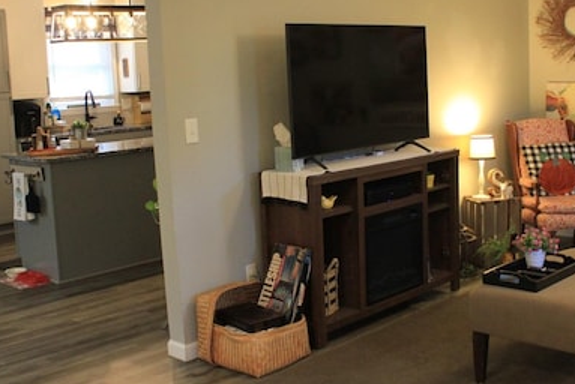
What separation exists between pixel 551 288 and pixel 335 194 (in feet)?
4.60

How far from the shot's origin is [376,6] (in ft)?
16.9

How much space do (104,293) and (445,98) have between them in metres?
2.76

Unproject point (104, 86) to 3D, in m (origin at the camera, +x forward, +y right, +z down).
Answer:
(9.59, -2.13, -1.23)

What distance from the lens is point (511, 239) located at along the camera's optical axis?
5.68 metres

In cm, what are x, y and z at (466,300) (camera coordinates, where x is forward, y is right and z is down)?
(504, 111, 68)

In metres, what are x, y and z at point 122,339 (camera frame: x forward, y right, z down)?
(4.68, -0.94, 0.84)

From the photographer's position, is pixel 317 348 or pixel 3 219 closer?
pixel 317 348

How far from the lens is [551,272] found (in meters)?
3.64

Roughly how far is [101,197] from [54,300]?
92 centimetres

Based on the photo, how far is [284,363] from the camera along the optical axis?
4067 millimetres

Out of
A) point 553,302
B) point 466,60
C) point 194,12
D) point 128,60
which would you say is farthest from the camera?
point 128,60

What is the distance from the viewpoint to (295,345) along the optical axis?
4.12m

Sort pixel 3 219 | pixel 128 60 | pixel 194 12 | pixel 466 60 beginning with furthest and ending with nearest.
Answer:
pixel 128 60 > pixel 3 219 > pixel 466 60 > pixel 194 12

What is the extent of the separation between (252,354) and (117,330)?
1211mm

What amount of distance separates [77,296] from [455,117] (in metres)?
2.96

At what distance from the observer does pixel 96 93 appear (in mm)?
9520

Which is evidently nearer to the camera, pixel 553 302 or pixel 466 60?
pixel 553 302

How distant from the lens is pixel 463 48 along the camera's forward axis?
5.97m

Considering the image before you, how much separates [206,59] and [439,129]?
7.19 ft

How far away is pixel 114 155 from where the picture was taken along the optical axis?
6208mm

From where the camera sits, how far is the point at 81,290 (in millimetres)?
5753

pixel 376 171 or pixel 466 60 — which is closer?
pixel 376 171
